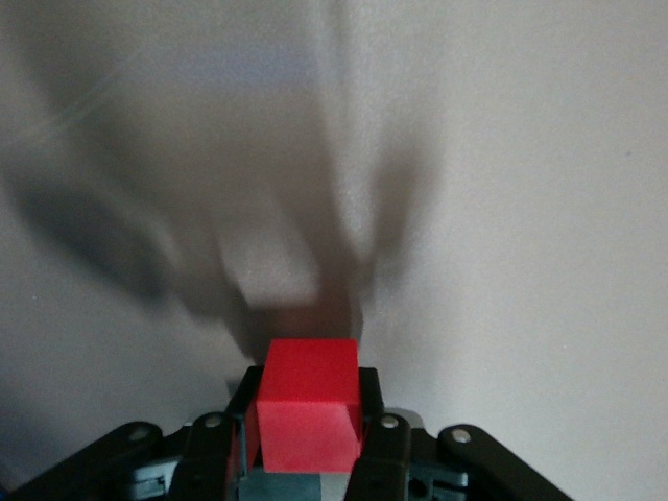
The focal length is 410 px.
Prompt: 29cm — is the red cube at column 307, row 402 closer than that to the camera? (Y/N)
Response: Y

Prompt: I'd like to know the distance between the red cube at column 307, row 402 and the spot at pixel column 15, row 168. Give it in centimetres. A rough figure will do.
Response: 12cm

Prompt: Tell me how far it is between the spot at pixel column 590, row 316 and the spot at pixel column 70, row 429. Give it in centimetres. A rough figure will do.
Response: 24cm

Prompt: Depth to the spot at pixel column 590, row 316, please. Give it in centimetres. A rough figure will do.
Response: 17cm

Prompt: Depth of the spot at pixel column 650, row 191 from the viewer (centimetres)? A rough figure will do.
Response: 14cm

Prompt: For this image, is the spot at pixel column 194, row 143 less than 8cm away from the camera? (Y/N)
Response: N

Prompt: So how far away from us is the spot at pixel column 335, row 187 in this picture (centimetres)? A rough figure will do.
Response: 13cm

